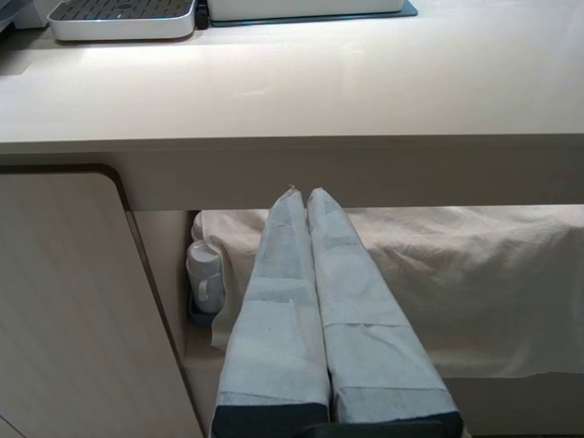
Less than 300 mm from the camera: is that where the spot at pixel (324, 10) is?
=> no
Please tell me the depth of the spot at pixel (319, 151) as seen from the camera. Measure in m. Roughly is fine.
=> 0.46 m
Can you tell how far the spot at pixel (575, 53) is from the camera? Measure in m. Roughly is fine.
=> 0.58 m
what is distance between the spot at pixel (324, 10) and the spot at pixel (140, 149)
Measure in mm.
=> 354 mm
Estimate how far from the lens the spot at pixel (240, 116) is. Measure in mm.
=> 468 mm
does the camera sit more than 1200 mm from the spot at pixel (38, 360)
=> no
